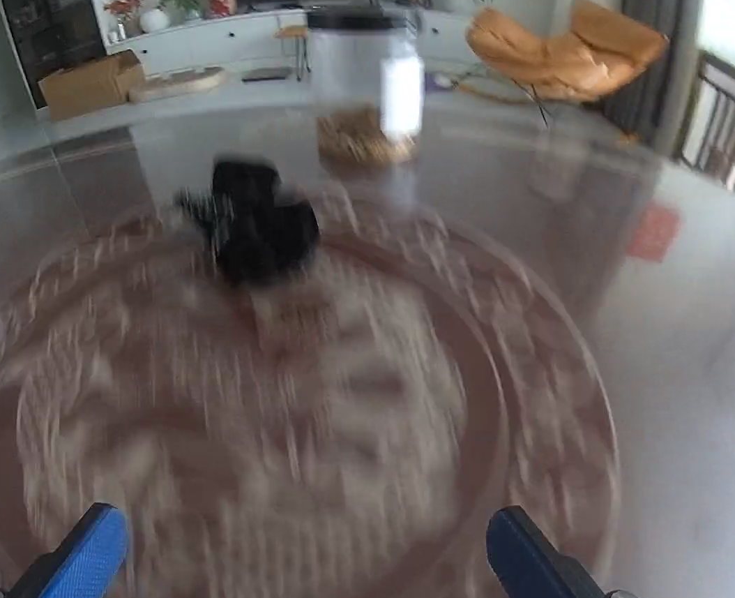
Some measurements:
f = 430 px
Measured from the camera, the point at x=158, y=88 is 219 cm away.
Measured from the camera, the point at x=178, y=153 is 35 cm away.
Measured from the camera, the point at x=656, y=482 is 15 cm away.
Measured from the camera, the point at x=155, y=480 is 14 cm away.
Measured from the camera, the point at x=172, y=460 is 15 cm away.
